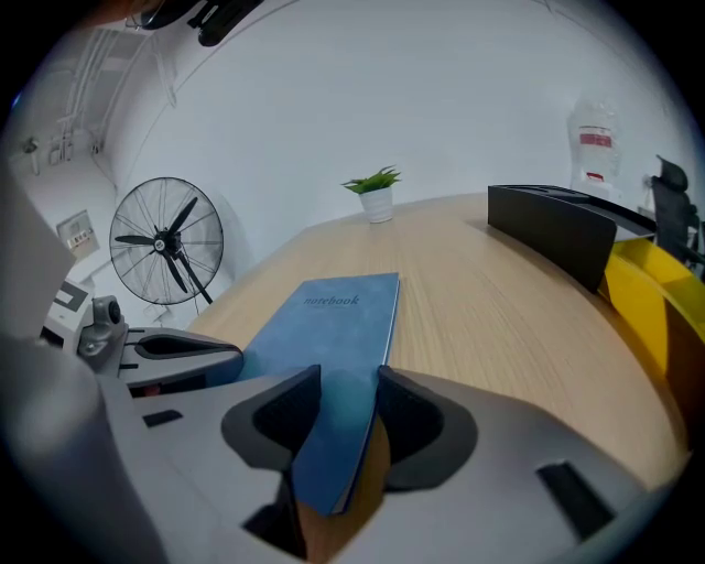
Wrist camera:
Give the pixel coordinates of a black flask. can't see any black flask
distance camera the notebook about 14.9 cm
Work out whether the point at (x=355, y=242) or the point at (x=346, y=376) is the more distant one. the point at (x=355, y=242)
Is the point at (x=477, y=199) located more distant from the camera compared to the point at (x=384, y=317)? yes
